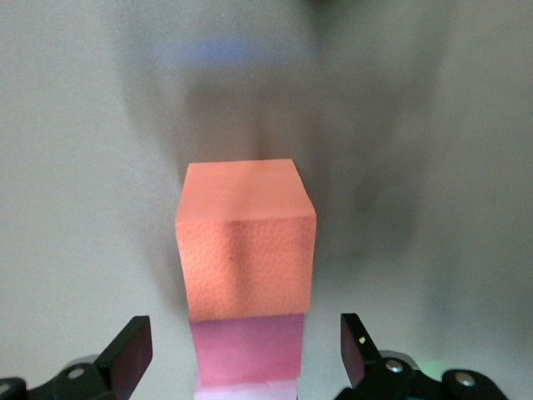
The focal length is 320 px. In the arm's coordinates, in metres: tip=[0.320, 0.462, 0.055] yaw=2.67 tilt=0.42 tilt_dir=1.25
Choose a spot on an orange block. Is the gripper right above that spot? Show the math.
Orange block: pixel (246, 217)
Where the gripper would land: (247, 318)
Offset right in the picture: about 0.002 m
Offset up in the picture: about 0.064 m
Picture right, in the arm's axes = (cos(yaw), sin(yaw)) = (cos(2.67), sin(2.67)) = (-0.891, 0.454)
Picture up, in the arm's axes = (-sin(yaw), cos(yaw)) = (-0.454, -0.891)
Move = offset right * picture right + offset up * picture up = 0.002 * (-0.891, 0.454) + 0.064 * (-0.454, -0.891) = (-0.031, -0.056) m
Target = tip + move = (0.320, 0.462) + (-0.031, -0.056) = (0.289, 0.406) m
Distance to move = sqrt((-0.031)^2 + (-0.056)^2) = 0.064 m
Lined up (within 0.02 m)? 0.064 >= 0.02, so no
